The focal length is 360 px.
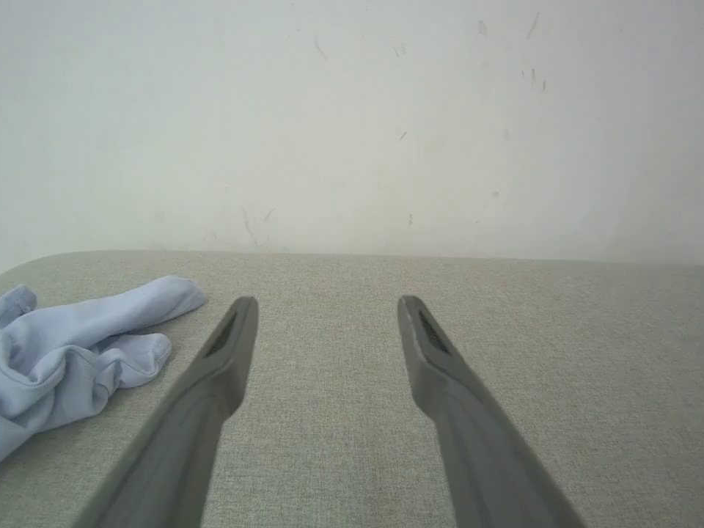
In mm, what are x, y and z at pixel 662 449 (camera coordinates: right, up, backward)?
(199, -120, -232)

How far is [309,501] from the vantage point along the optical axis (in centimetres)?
19.8

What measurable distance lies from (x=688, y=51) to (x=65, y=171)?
35.11 inches

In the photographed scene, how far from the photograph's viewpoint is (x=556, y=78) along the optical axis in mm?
474

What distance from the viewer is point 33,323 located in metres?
0.26

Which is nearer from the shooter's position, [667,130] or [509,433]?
[509,433]

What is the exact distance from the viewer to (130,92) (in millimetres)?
469

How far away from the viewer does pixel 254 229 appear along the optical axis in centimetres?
58.9

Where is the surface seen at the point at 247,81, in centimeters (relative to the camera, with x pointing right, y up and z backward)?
(-13.9, 24.1, -46.9)

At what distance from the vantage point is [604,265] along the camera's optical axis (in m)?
0.46

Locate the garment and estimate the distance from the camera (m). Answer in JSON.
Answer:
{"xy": [5, 367], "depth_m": 0.192}

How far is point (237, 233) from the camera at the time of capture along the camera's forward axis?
23.28 inches

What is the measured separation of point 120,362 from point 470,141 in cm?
49.1

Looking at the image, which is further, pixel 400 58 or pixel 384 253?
pixel 384 253

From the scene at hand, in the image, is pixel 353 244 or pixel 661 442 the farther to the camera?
pixel 353 244

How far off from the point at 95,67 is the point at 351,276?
0.44 metres

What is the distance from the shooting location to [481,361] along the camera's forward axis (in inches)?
11.39

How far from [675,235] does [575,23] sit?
15.97 inches
